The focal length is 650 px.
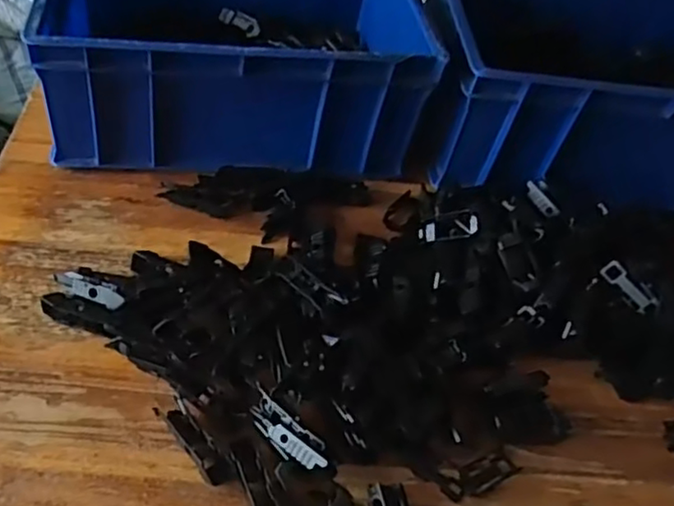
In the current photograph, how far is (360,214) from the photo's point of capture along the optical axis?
0.593 m

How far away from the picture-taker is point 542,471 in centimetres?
44.5

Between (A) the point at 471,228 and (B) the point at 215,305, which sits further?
(A) the point at 471,228

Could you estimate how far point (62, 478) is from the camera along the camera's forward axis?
36.7cm

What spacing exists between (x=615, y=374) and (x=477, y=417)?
11.8cm

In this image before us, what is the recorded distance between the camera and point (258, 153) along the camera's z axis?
59.8 cm

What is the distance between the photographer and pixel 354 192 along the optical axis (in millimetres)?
610

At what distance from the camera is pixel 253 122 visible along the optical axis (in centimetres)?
57.5

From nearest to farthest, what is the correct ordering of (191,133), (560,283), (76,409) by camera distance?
(76,409)
(560,283)
(191,133)

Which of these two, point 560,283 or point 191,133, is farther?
point 191,133

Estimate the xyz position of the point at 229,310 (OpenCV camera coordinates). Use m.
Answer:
(-0.078, 0.041, 0.457)

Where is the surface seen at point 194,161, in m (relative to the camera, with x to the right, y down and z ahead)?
(-0.132, -0.083, 0.587)

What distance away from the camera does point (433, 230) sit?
0.558 m

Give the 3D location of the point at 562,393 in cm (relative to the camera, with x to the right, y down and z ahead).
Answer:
(16.3, 10.5, 50.4)

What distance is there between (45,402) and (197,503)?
123 millimetres

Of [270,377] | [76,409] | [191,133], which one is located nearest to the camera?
[76,409]

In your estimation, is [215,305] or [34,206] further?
[34,206]

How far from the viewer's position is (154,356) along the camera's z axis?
42.4 centimetres

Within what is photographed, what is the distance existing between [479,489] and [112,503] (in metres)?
0.230

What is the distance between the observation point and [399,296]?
50.1 centimetres

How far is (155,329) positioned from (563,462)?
0.292 meters

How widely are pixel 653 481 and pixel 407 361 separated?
0.591 feet

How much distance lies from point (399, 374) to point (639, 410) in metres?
0.187
